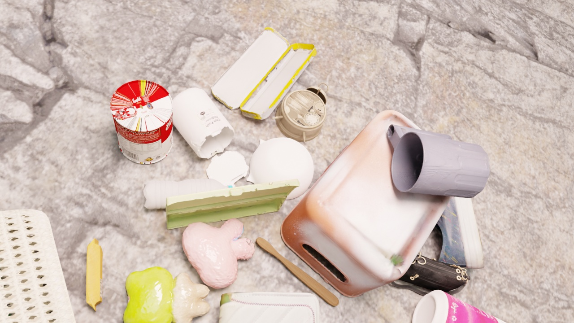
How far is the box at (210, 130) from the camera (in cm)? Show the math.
Edges: (180, 92), (239, 180)
Real size ≈ 17.5 cm
Apparent size = √((239 − 180)² + (180 − 92)²) = 106 px
Focal length ≈ 410 px
Depth = focal length × real size / apparent size = 410 × 17.5 / 106 = 67.7 cm
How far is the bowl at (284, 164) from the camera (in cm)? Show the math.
Edges: (253, 153), (312, 180)
Real size ≈ 11.2 cm
Apparent size = √((312 − 253)² + (180 − 153)²) = 65 px
Depth = focal length × real size / apparent size = 410 × 11.2 / 65 = 70.6 cm
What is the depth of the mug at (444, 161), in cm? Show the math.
Edges: (392, 156), (489, 175)
Real size ≈ 14.3 cm
Apparent size = √((489 − 392)² + (175 − 156)²) = 99 px
Depth = focal length × real size / apparent size = 410 × 14.3 / 99 = 59.2 cm
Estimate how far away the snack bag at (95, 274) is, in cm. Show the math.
Edges: (94, 238), (93, 309)
Real size ≈ 10.0 cm
Apparent size = √((94 − 93)² + (309 − 238)²) = 71 px
Depth = focal length × real size / apparent size = 410 × 10.0 / 71 = 57.7 cm
